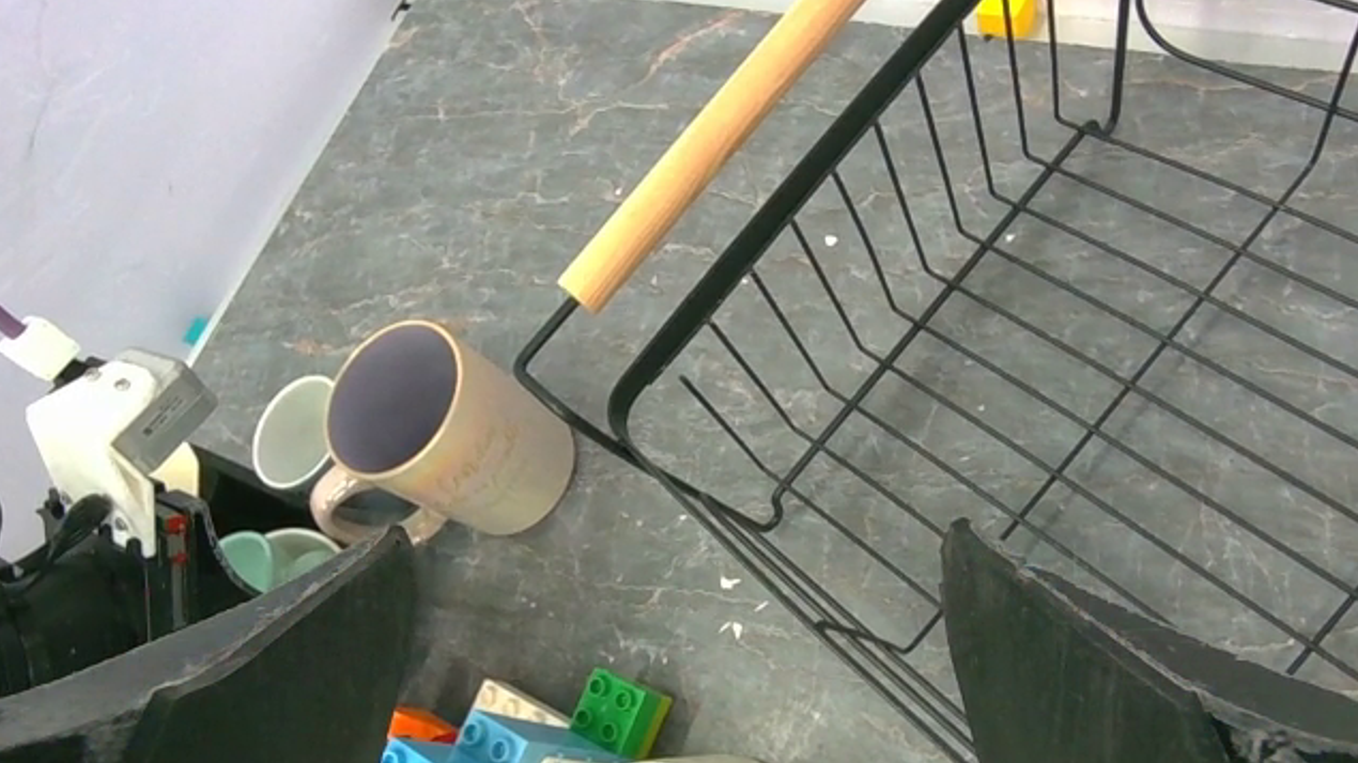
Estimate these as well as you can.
Is the green brick at (619,719) under 6.7 centimeters across?
a: No
b: Yes

b: Yes

With the wooden handle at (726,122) as the fixed target, is the green brick at (619,719) moved down or up in the image?
a: up
b: down

a: up

